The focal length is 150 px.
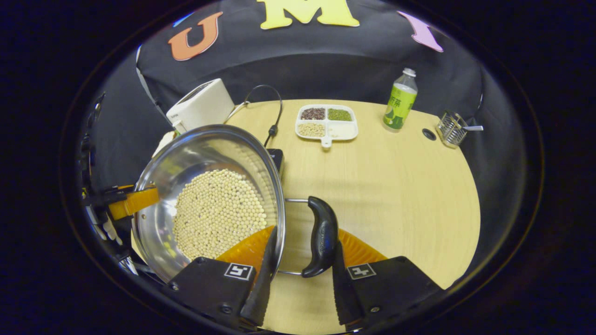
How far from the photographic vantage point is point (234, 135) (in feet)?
0.56

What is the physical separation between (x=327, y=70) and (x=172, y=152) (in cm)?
52.3

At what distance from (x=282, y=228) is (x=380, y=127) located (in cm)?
27.9

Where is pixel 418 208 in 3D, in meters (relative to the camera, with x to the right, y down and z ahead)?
(0.181, 0.064, 0.166)

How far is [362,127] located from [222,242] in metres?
0.33

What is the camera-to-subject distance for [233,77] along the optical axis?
43.6 centimetres

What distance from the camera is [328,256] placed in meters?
0.09

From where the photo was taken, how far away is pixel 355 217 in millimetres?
177

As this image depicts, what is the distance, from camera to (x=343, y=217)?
0.18 m

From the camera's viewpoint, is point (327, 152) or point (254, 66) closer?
point (327, 152)

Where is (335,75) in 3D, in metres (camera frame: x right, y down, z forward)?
(0.128, -0.382, 0.413)

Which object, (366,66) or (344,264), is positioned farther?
(366,66)

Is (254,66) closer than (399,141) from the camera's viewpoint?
No

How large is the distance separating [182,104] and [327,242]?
0.41 metres

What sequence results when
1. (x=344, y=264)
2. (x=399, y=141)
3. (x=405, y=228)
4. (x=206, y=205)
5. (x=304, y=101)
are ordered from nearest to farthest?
(x=344, y=264)
(x=405, y=228)
(x=206, y=205)
(x=399, y=141)
(x=304, y=101)

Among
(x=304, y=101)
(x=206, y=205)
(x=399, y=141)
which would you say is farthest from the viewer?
(x=304, y=101)

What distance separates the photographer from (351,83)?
1.414ft

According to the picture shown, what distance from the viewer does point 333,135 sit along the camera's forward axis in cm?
25.6

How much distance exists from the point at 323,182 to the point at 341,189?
0.03 meters

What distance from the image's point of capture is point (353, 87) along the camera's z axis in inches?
17.47

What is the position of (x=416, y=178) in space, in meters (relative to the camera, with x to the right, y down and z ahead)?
(0.197, 0.015, 0.192)

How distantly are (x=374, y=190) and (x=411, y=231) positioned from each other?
0.307ft

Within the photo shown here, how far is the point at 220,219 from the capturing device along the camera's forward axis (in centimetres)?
18.2
